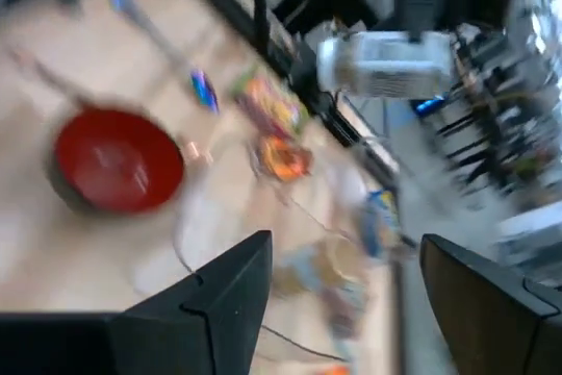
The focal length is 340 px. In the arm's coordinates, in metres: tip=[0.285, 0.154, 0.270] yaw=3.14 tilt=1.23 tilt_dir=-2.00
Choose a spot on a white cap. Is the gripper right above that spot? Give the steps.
White cap: pixel (327, 53)
Where the gripper would land: (44, 367)
Gap right in the image ≈ 0.046 m
Gap up in the image ≈ 0.226 m
Image right, in the arm's axes = (cos(yaw), sin(yaw)) = (cos(3.14), sin(3.14)) = (-1.000, 0.002)
Image up, in the arm's axes = (-sin(yaw), cos(yaw)) = (-0.002, -1.000)
Move = gap right × image right + gap up × image up = 0.046 × (-1.000, 0.002) + 0.226 × (-0.002, -1.000) = (-0.046, -0.226) m
New position = tip + move = (0.285, 0.154) + (-0.046, -0.226) = (0.239, -0.072) m
Length of the move = √((-0.046)² + (-0.226)²) = 0.231 m
Lined up (within 0.02 m)? 0.231 ≥ 0.02, so no
